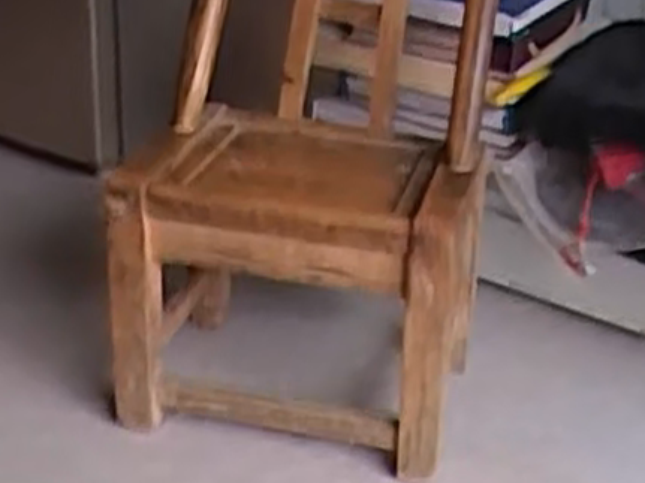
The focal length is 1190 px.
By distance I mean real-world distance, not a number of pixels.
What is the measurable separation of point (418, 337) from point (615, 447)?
329 mm

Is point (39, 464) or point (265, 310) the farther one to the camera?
point (265, 310)

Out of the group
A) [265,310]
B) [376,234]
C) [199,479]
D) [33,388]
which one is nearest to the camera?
[376,234]

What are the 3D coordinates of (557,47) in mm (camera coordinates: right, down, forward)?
(339, -280, 1695)

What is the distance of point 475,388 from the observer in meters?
1.554

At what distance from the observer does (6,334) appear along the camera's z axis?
165.3 cm

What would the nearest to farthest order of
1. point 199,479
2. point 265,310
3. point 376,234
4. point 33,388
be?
point 376,234
point 199,479
point 33,388
point 265,310

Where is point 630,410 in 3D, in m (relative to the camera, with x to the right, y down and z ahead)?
(0.388, 0.213, 1.490)

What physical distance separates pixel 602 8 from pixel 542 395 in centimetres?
57.6

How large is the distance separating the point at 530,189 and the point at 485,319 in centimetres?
21.5

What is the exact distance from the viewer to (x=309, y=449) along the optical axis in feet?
4.624

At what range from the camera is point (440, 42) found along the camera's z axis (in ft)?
5.170

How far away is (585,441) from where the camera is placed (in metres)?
1.465

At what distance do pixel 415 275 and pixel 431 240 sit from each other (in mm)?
73

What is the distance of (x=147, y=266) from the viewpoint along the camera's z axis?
1.344 metres

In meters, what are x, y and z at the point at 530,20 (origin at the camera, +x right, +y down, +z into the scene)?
(0.258, -0.274, 1.458)

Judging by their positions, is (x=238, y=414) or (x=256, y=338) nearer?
(x=238, y=414)

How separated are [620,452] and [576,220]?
29.7 centimetres

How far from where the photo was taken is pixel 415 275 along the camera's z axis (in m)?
1.236

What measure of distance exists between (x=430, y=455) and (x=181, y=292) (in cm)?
43.6

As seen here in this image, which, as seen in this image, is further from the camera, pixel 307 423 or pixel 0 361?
pixel 0 361

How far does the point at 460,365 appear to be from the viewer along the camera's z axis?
1460mm

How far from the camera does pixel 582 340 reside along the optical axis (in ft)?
5.180
